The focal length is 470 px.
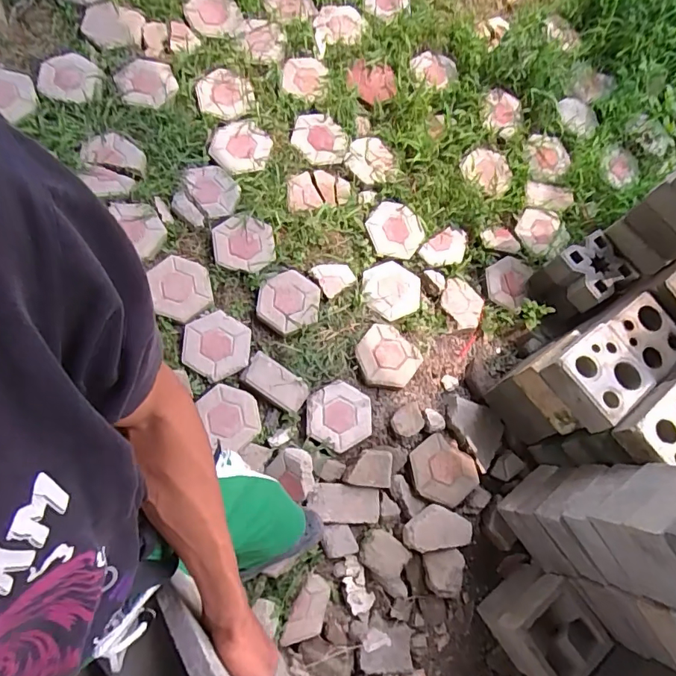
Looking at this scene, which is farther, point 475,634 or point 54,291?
point 475,634

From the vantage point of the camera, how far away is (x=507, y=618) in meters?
1.261

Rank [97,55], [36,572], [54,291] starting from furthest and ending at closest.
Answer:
[97,55] > [36,572] > [54,291]

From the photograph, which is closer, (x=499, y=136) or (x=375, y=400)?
(x=375, y=400)

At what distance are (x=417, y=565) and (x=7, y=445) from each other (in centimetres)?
138.3

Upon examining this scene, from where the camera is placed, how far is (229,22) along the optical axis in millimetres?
1698

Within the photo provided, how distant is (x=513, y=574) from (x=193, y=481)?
1.279 metres

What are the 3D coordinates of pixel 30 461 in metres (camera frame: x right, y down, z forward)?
(-0.121, 0.049, 0.187)

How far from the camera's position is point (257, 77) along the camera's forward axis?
1.647 meters

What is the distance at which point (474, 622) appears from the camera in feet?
4.423

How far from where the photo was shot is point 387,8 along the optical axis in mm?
1935

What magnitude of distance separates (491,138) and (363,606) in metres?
1.622

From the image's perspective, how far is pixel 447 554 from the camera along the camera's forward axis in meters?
1.351

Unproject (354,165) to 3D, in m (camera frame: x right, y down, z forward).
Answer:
(0.059, -0.607, 1.667)

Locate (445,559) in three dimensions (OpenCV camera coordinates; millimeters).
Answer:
(306, 628, 1348)

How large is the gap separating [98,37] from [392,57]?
103.1cm

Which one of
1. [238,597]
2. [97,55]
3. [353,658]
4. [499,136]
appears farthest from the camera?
[499,136]

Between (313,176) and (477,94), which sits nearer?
(313,176)

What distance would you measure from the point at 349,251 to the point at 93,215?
143.7 cm

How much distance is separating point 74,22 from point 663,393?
1985 mm

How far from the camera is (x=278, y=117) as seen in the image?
5.354 ft

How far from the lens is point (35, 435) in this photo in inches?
7.28

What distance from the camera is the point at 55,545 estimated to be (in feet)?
0.727
